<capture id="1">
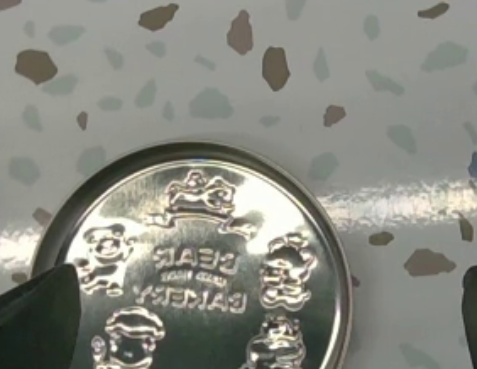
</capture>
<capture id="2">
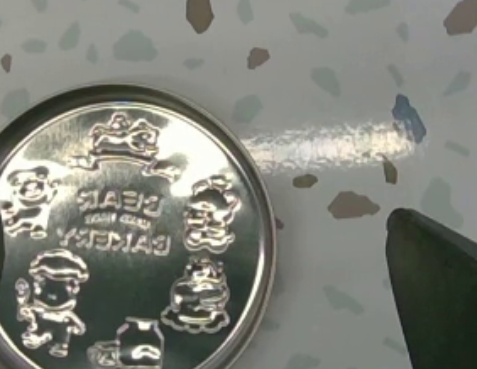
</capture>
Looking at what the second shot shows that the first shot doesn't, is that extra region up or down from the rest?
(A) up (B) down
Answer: B
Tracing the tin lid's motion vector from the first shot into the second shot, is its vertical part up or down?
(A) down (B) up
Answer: B
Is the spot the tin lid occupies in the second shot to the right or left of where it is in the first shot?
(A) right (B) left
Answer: B
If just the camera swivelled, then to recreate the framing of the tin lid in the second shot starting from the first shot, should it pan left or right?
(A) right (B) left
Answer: A
